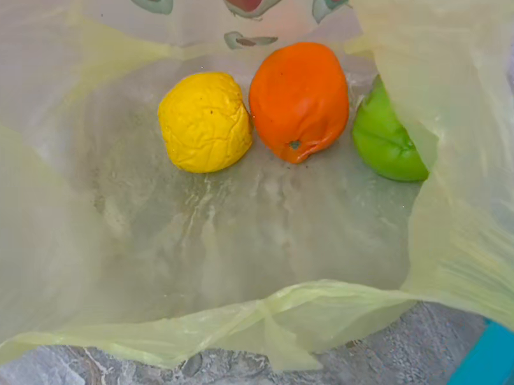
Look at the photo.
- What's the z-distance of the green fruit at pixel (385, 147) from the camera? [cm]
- 28.2 cm
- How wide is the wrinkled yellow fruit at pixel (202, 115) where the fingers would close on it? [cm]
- 6.2 cm
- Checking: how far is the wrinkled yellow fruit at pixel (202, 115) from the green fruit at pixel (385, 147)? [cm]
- 12.3 cm
